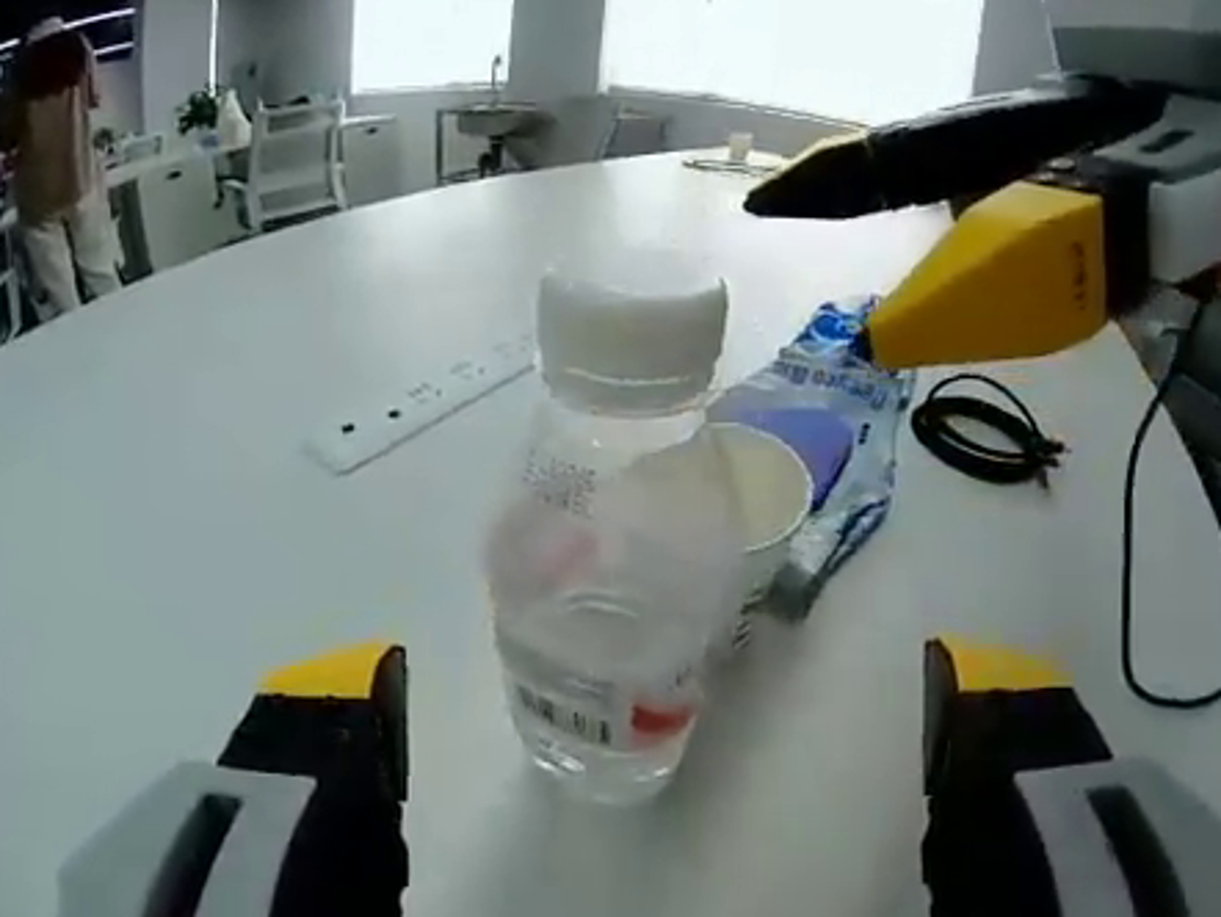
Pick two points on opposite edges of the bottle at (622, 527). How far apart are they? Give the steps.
Real size ≈ 4.9 cm
Endpoints: (495, 527), (738, 527)
Apparent size = 738 - 495 = 243 px
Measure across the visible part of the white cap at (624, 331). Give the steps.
Real size ≈ 2.9 cm
Endpoints: (540, 331), (722, 331)
Apparent size = 722 - 540 = 182 px
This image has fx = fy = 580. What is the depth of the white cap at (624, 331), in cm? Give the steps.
Depth = focal length * real size / apparent size = 580 * 2.9 / 182 = 9.2 cm
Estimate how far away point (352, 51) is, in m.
3.413
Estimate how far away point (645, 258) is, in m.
0.099
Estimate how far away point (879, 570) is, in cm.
27.6
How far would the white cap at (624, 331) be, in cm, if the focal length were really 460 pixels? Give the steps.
Depth = focal length * real size / apparent size = 460 * 2.9 / 182 = 7.3 cm
